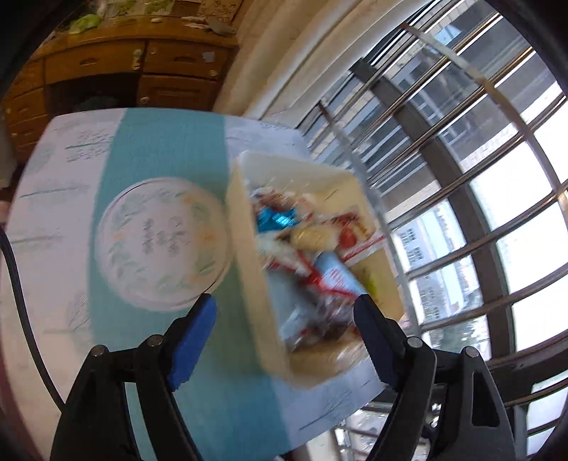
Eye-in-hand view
- which one closer to camera, point (213, 256) or point (223, 142)?
- The closer one is point (213, 256).
- Estimate how far from the lens point (366, 271) is.
- 0.351 m.
- Kindly provide the distance between point (339, 216) and point (275, 177).
- Roughly 0.131 m in a straight line.
